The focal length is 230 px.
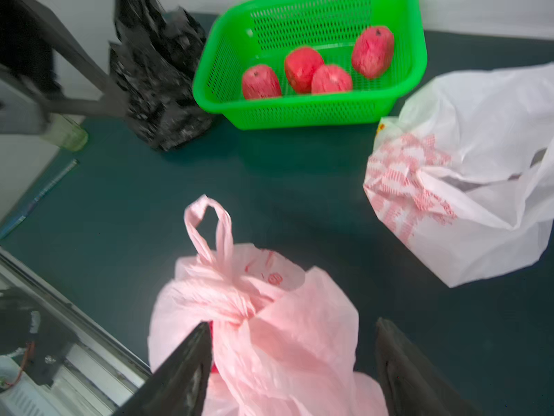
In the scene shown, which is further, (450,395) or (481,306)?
(481,306)

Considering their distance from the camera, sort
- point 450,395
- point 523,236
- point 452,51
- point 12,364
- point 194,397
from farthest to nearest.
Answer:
point 452,51
point 12,364
point 523,236
point 194,397
point 450,395

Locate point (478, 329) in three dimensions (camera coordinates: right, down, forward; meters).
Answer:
(0.245, 0.137, 0.277)

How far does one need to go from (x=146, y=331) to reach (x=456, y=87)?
566mm

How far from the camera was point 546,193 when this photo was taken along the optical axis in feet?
0.822

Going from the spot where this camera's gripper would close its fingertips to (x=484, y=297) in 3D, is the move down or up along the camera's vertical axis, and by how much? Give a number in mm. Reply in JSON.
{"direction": "down", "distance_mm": 55}

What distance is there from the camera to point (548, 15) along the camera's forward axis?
1.286 ft

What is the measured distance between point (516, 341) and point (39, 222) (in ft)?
2.746

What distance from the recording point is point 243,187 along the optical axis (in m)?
0.430

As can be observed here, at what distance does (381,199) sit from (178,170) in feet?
1.270

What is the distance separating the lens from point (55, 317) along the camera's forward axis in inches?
16.01

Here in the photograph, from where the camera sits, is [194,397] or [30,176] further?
[30,176]

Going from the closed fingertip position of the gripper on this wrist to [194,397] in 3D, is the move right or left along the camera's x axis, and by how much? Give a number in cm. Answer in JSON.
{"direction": "left", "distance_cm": 3.4}

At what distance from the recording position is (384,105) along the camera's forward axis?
366 mm

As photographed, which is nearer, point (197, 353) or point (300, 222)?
point (197, 353)

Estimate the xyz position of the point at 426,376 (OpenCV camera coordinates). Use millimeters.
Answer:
(43, 45, 66)

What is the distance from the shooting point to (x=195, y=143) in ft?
1.637

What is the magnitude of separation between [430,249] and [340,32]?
444 mm

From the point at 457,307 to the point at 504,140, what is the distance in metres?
0.202

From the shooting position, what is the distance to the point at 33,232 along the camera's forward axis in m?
0.505

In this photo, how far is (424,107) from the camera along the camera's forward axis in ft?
1.085

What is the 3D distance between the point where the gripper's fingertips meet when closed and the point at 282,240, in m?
0.279

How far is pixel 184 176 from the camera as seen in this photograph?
0.471m

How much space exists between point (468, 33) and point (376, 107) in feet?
0.984

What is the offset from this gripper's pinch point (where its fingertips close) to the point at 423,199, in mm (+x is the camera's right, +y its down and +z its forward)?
(181, -61, 192)

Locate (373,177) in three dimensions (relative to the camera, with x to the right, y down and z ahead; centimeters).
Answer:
(13.3, -3.9, 31.6)

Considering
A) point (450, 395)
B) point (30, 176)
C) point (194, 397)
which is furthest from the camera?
point (30, 176)
